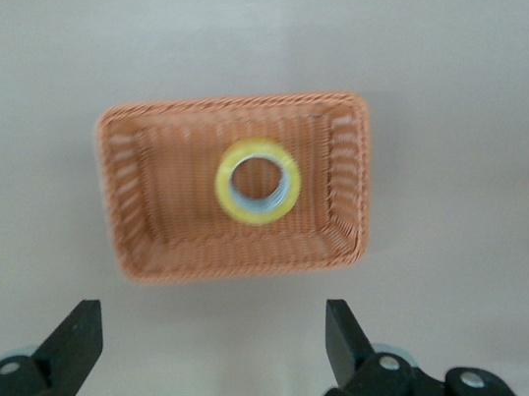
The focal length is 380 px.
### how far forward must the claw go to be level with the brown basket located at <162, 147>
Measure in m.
0.375

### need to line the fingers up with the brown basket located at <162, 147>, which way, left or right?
left

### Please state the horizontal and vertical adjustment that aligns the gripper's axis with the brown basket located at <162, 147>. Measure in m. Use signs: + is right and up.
(-0.097, 0.053)

